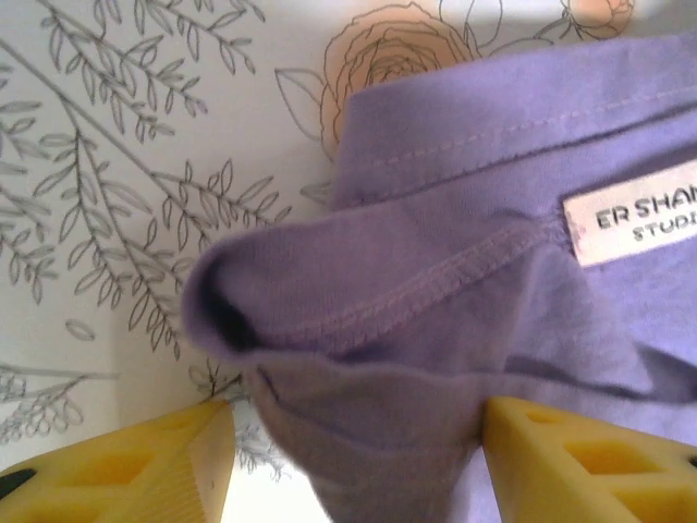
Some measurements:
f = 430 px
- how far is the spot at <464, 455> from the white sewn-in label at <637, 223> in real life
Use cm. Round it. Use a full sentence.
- A straight line from the white sewn-in label at <637, 223> to the spot at <464, 455> would be 7 cm long.
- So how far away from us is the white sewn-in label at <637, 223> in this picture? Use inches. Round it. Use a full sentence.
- The z-distance from the camera to the white sewn-in label at <637, 223> is 4 in.
